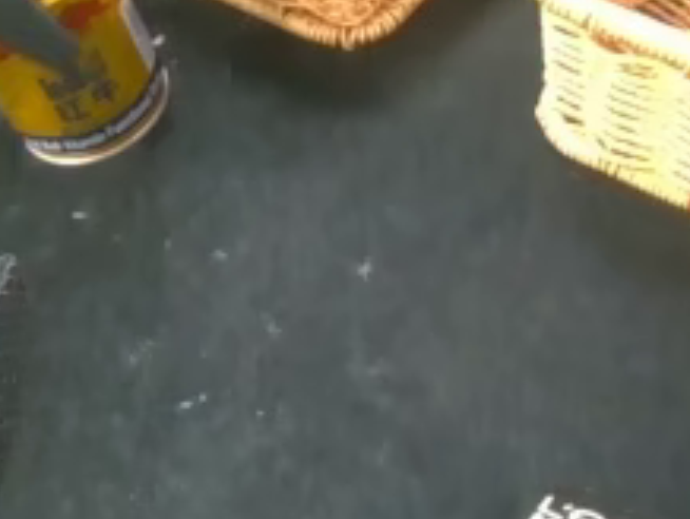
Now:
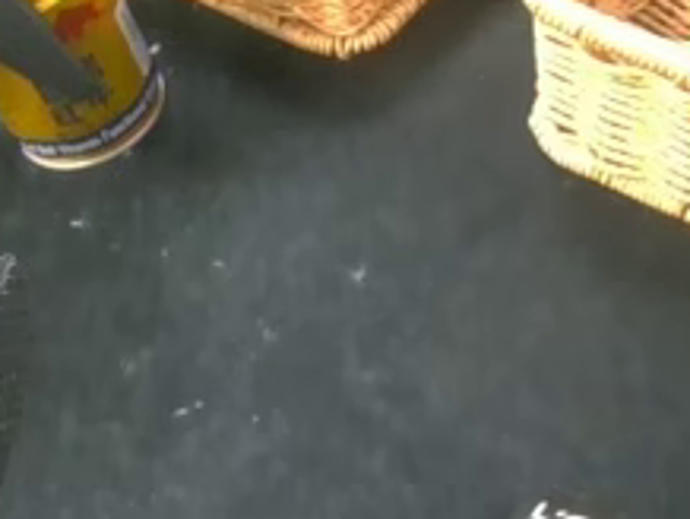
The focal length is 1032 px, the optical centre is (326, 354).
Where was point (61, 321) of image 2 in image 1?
[64, 313]
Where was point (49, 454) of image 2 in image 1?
[51, 447]
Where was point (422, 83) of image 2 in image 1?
[427, 74]
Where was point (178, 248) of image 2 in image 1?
[182, 240]
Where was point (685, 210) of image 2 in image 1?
out of view
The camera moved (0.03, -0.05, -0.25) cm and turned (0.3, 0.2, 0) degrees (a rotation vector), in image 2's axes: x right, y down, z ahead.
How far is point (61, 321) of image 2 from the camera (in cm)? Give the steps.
Match in image 1: (64, 313)
Lens distortion: small
Without the rotation = (64, 313) rotated by (-0.3, -0.2, 0) degrees = (60, 318)
Parallax in y = 318 - 321 = -3 px, too small to triangulate
Estimated depth ≈ 37.6 cm
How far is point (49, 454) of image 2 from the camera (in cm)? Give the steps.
Match in image 1: (51, 447)
Lens distortion: small
Without the rotation = (51, 447) rotated by (-0.3, -0.2, 0) degrees = (47, 453)
Parallax in x = 47 - 49 = -2 px, too small to triangulate
Estimated depth ≈ 34.5 cm
